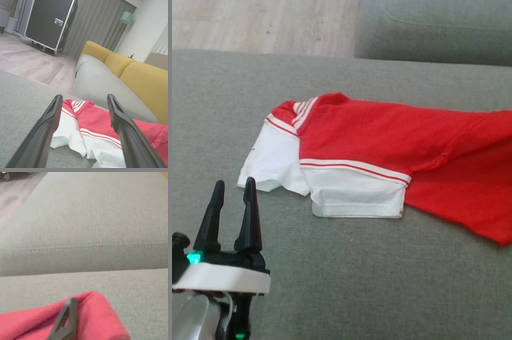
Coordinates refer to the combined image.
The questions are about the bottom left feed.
1. I need to know which of the spot at pixel x=80, y=184 and the spot at pixel x=164, y=338 is farther from the camera.
the spot at pixel x=80, y=184
2. I need to know which of the spot at pixel x=35, y=176 and the spot at pixel x=27, y=240 is farther from the camera.
the spot at pixel x=35, y=176
3. I need to know which of the spot at pixel x=144, y=297 and the spot at pixel x=54, y=271 is farther from the camera.
the spot at pixel x=54, y=271
4. Range to the spot at pixel x=159, y=334? Round it.
approx. 8 in
5. How far is the spot at pixel x=164, y=338 to the spot at pixel x=27, y=240? Round it.
approx. 15 in
6. What's the length of the vector from the spot at pixel x=144, y=297 to the spot at pixel x=80, y=184? Round it.
approx. 22 in
7. Checking: how far is the spot at pixel x=54, y=271 from the spot at pixel x=35, y=176? Round it.
approx. 88 in
